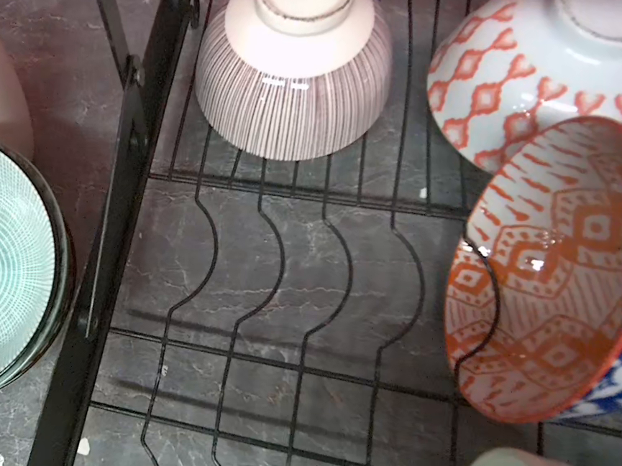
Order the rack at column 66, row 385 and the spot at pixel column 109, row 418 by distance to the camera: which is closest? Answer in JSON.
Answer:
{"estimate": "rack at column 66, row 385"}
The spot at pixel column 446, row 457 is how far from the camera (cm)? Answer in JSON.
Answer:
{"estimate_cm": 26.5}
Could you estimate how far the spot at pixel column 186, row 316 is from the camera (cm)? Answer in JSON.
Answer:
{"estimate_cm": 26.9}
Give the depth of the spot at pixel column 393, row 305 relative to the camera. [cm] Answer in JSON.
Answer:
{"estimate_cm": 29.1}
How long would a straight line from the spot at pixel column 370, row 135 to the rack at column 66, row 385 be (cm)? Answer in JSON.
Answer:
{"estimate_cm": 23.0}
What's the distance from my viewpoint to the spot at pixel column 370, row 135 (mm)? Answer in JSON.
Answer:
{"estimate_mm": 333}
